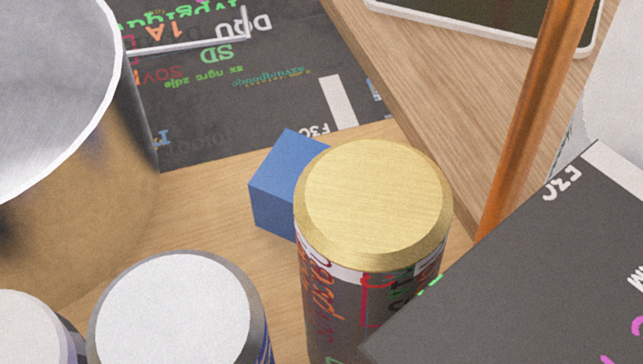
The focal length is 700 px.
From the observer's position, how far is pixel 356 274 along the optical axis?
22.1cm

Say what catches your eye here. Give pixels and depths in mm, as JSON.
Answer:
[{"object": "hex key", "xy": [199, 43], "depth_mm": 456}]

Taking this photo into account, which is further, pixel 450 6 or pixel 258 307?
pixel 450 6

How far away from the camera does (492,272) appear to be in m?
0.170

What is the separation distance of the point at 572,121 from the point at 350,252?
0.088 meters

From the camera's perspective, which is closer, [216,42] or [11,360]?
[11,360]

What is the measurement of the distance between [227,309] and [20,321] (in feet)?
0.268

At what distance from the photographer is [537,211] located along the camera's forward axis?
0.589 ft

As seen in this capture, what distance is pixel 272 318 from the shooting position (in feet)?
1.147

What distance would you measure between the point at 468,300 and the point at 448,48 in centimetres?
28.9

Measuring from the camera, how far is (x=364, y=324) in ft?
0.826

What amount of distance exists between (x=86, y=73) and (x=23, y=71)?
42mm

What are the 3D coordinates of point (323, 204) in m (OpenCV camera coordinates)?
(0.001, 0.007, 0.228)

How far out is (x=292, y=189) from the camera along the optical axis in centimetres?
34.6

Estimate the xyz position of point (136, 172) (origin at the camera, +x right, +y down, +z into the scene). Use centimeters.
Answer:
(-9.2, -0.5, 35.1)

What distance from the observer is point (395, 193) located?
0.753 ft

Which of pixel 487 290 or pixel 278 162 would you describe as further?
pixel 278 162

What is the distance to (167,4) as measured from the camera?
48.4 centimetres
